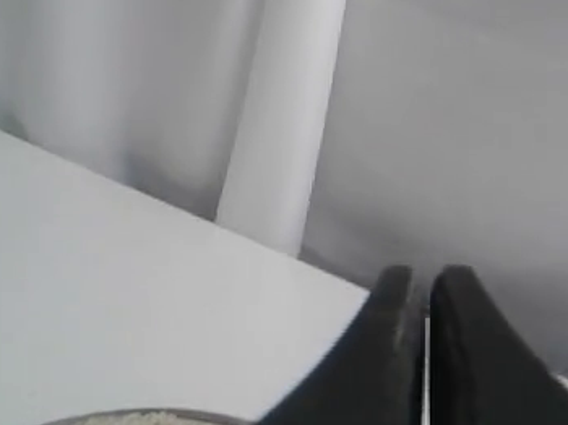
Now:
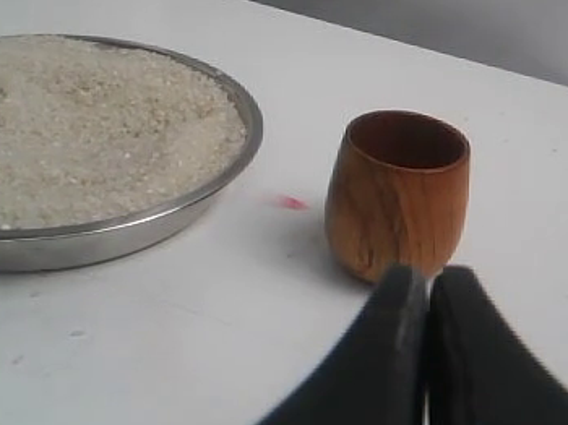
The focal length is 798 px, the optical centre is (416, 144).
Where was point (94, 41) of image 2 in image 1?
[213, 422]
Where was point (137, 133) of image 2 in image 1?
out of view
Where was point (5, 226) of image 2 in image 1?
out of view
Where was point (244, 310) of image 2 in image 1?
out of view
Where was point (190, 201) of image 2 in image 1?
out of view
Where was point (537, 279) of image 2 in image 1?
out of view
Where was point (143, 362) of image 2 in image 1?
out of view
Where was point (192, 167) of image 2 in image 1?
out of view
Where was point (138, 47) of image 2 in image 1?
out of view
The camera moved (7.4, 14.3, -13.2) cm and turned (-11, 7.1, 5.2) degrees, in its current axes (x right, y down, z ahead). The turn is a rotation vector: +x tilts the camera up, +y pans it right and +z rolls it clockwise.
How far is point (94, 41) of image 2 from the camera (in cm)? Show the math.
Match in image 1: (213, 422)
Lens distortion: small
With the camera's turn undone = (213, 422) rotated by (11, -7.1, -5.2) degrees = (136, 287)
Disparity in y = 287 - 41 = 246 px
Pixels from centre = 287 - 144 = 143 px
Depth = (focal length * move down - pixels from centre * move ahead) / disparity = (798 * 14.3 - 143 * (-13.2)) / 246 = (11411.4 - (-1887.6)) / 246 = 13299 / 246 = 54.1 cm
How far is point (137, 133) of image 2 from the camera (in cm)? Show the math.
Match in image 1: out of view, so can't triangulate
Depth by eye ~ 44.7 cm
